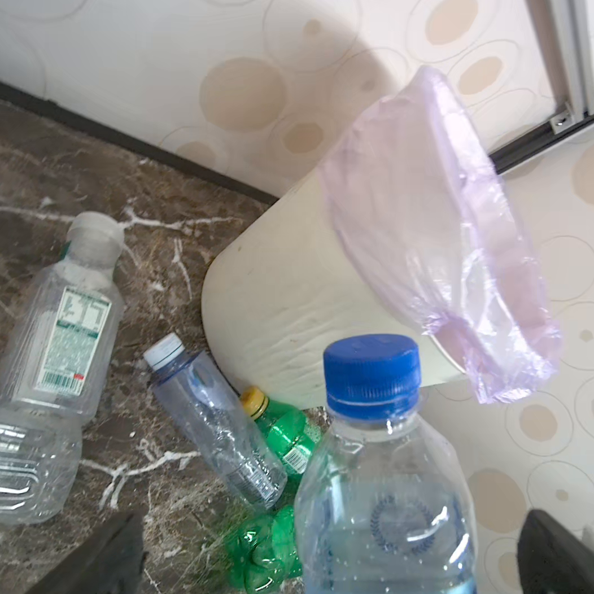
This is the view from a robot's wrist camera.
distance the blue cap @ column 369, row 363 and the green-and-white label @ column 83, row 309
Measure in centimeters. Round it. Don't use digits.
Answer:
Twenty-five centimetres.
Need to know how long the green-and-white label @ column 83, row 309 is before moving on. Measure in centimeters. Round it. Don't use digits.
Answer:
Seven centimetres.
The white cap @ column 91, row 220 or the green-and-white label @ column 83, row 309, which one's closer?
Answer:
The green-and-white label.
